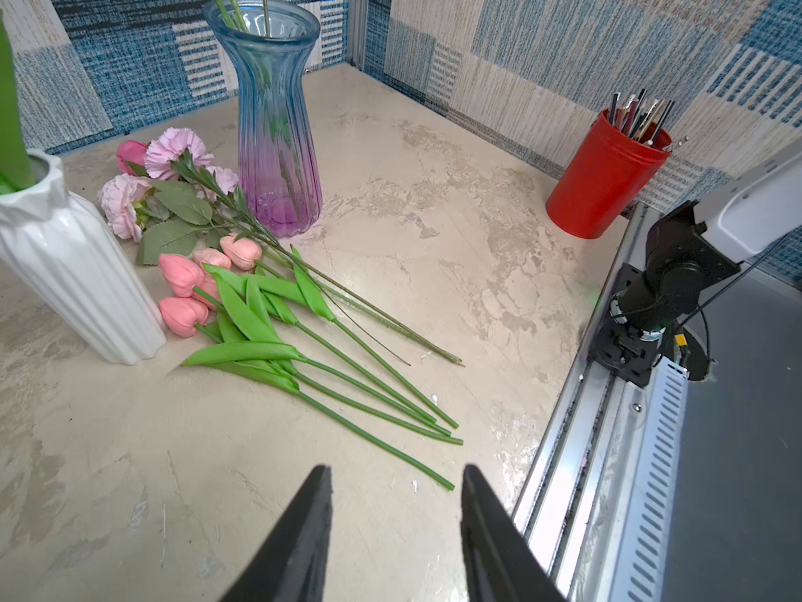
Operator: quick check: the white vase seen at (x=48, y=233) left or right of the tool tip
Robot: left
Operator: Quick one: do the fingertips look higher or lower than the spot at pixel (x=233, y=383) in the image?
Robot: lower
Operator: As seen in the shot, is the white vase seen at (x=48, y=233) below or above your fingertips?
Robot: above
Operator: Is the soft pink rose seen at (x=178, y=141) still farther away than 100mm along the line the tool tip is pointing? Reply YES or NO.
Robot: YES
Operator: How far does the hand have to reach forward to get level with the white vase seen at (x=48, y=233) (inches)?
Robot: 5.6in
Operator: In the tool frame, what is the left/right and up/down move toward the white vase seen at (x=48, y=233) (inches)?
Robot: left: 8.6in / up: 0.9in
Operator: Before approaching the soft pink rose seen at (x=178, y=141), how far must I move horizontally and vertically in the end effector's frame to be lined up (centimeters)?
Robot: left: 24.9cm / up: 5.8cm
